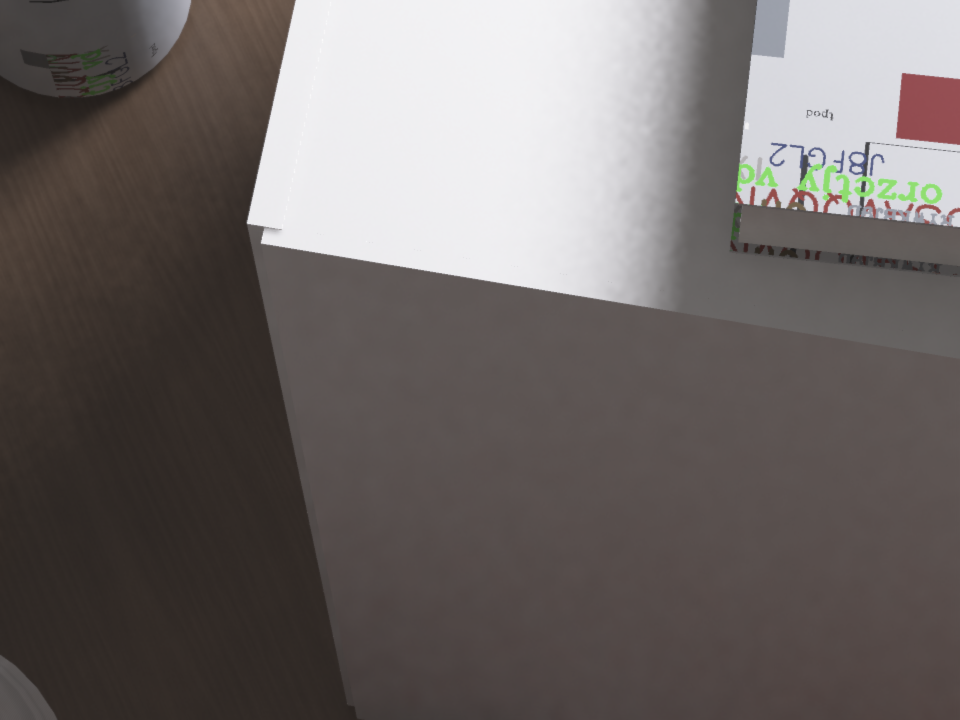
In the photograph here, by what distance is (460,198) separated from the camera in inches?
30.20

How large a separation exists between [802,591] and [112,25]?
1.105ft

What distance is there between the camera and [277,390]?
1167 mm

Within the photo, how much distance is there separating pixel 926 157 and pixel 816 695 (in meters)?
0.301

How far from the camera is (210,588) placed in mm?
1146

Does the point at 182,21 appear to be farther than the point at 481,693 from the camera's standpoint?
Yes

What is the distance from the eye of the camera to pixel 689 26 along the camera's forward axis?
0.779 m

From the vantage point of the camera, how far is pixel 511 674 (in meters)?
1.050

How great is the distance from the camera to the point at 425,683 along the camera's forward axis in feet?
3.533

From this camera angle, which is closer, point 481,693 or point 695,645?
point 695,645

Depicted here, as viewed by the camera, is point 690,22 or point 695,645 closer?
point 690,22

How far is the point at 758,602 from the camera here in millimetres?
940

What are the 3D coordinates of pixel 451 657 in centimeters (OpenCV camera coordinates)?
(-0.8, 8.2, 104.4)

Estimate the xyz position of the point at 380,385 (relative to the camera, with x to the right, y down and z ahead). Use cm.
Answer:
(-2.2, 0.6, 83.5)

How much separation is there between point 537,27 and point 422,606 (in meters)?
0.259

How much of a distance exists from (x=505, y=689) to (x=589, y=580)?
4.93 inches

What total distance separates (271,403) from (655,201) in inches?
16.28

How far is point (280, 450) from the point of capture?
1.160 meters

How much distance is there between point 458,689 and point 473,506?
0.179 metres

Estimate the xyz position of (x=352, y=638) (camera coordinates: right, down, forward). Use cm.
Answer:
(-3.5, 7.6, 104.5)

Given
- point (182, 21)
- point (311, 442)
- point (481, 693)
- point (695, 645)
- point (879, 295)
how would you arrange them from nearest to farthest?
point (879, 295) < point (311, 442) < point (695, 645) < point (481, 693) < point (182, 21)

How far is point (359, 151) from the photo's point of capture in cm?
77.1

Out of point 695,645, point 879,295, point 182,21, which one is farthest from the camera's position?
point 182,21
